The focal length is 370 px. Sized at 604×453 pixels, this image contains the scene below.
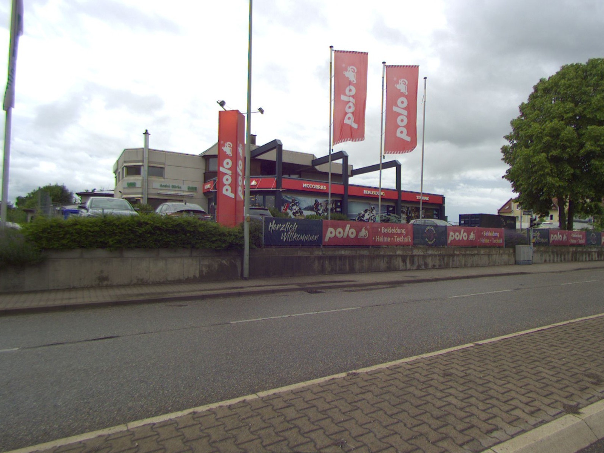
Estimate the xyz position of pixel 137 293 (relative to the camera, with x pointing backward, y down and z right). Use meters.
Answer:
(-10.78, 1.88, -4.78)

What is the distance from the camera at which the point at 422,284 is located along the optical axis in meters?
12.0

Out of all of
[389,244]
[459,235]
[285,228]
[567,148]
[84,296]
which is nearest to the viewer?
[84,296]

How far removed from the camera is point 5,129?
1019cm

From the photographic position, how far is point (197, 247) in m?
11.9

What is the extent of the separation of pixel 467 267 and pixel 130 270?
14.6 metres

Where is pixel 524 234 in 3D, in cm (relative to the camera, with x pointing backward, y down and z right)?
(-2223, 46, 1333)

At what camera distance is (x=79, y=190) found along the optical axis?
67337 millimetres

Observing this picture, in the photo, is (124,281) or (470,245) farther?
(470,245)

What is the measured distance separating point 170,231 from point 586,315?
33.7ft

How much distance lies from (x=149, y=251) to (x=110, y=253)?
3.41 ft

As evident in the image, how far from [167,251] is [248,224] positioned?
2.83 m

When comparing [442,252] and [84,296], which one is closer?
[84,296]

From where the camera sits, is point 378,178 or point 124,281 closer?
point 124,281

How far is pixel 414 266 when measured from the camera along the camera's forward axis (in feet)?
55.2

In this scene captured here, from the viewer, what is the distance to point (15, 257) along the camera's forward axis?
9190 mm

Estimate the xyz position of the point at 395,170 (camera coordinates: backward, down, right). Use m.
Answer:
(-39.30, -5.75, 9.92)

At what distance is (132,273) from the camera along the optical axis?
10.8m

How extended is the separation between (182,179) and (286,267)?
24.9 meters

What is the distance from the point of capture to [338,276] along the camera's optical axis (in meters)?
13.2

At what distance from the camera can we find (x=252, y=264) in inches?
502

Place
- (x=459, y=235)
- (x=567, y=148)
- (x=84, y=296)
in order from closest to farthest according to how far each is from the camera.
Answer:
(x=84, y=296), (x=459, y=235), (x=567, y=148)

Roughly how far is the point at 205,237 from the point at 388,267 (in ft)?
26.8
